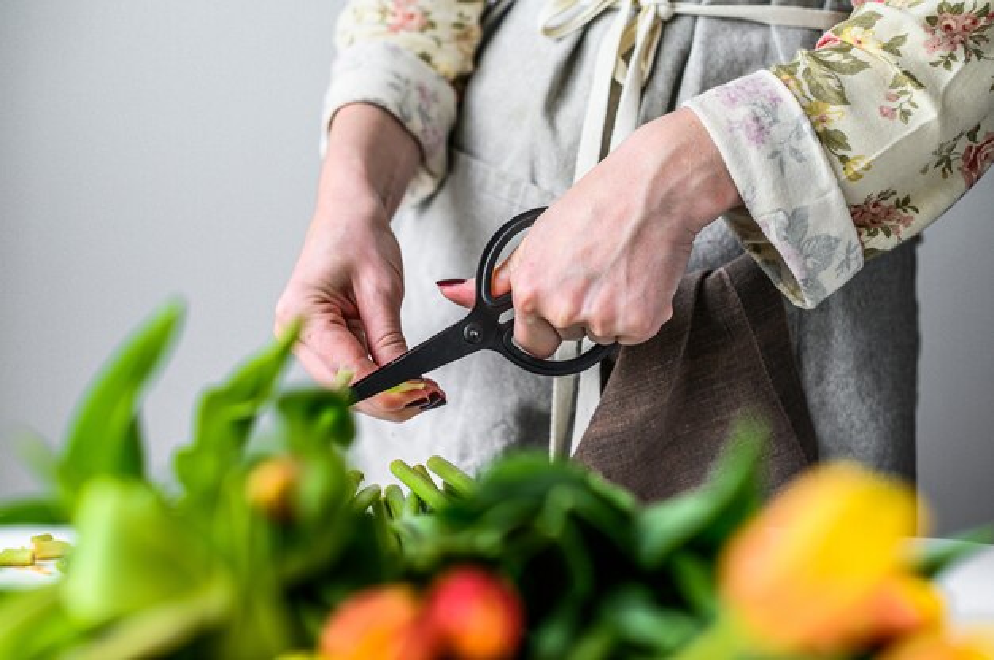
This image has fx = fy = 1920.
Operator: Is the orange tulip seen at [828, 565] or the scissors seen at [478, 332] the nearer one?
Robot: the orange tulip
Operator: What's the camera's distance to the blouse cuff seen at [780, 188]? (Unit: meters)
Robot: 0.973 meters
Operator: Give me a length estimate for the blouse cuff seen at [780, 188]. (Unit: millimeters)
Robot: 119 millimeters
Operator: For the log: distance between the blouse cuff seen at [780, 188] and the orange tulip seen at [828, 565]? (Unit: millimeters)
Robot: 476 millimeters
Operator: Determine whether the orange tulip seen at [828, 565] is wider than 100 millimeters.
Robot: no
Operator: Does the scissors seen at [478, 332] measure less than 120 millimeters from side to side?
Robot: yes
